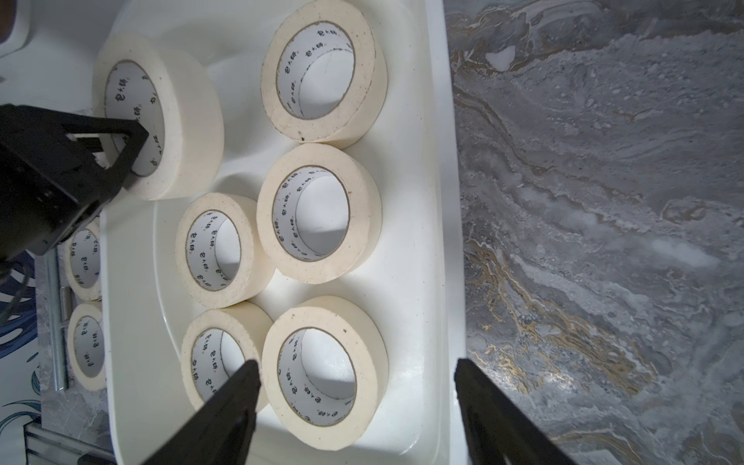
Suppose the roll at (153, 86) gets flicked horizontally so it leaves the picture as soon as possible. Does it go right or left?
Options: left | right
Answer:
left
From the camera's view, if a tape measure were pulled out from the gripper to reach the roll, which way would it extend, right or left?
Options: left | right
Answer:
left
